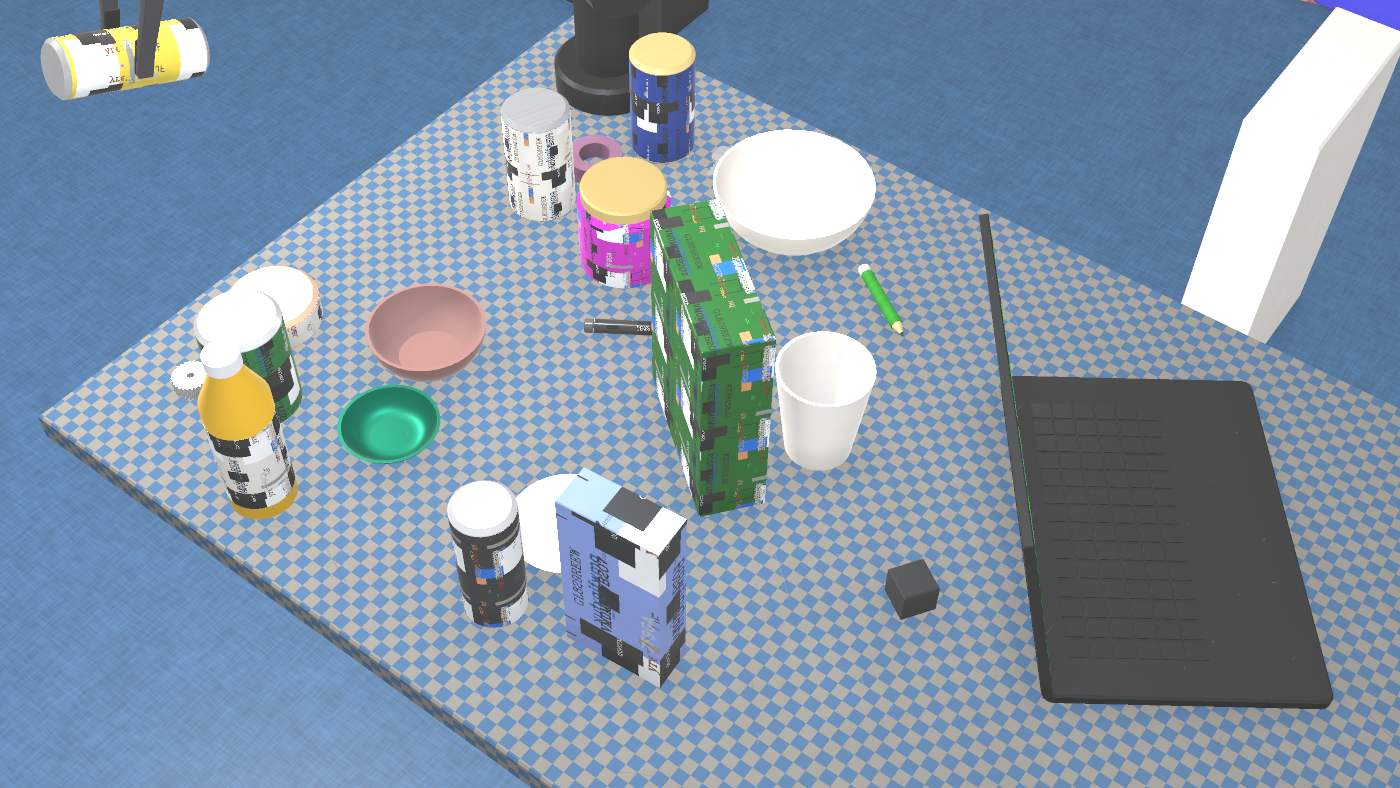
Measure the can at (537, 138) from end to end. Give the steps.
Physical size ≈ 13.2 cm
Endpoints: (534, 88), (542, 221)
Size in the image = √((542 - 534)² + (221 - 88)²) = 133 px
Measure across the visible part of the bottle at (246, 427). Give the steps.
Physical size ≈ 5.6 cm
Endpoints: (209, 440), (277, 417)
Size in the image = √((277 - 209)² + (440 - 417)²) = 72 px
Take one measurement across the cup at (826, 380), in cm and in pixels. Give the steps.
Physical size ≈ 11.7 cm
Endpoints: (821, 331), (836, 465)
Size in the image = √((836 - 821)² + (465 - 331)²) = 135 px
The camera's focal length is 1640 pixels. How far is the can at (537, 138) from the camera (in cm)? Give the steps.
Distance from the camera = focal length × physical size / size in the image = 1640 × 13.2 / 133 = 162.8 cm
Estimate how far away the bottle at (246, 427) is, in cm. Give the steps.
Distance from the camera = focal length × physical size / size in the image = 1640 × 5.6 / 72 = 127.6 cm
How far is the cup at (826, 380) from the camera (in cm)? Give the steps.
Distance from the camera = focal length × physical size / size in the image = 1640 × 11.7 / 135 = 142.1 cm
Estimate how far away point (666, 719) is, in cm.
126.7
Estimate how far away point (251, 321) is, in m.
1.39
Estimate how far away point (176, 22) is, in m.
1.45
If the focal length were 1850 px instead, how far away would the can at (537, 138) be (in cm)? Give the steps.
Distance from the camera = focal length × physical size / size in the image = 1850 × 13.2 / 133 = 183.6 cm
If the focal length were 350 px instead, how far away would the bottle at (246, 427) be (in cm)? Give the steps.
Distance from the camera = focal length × physical size / size in the image = 350 × 5.6 / 72 = 27.2 cm
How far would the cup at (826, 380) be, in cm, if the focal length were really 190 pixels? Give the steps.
Distance from the camera = focal length × physical size / size in the image = 190 × 11.7 / 135 = 16.5 cm
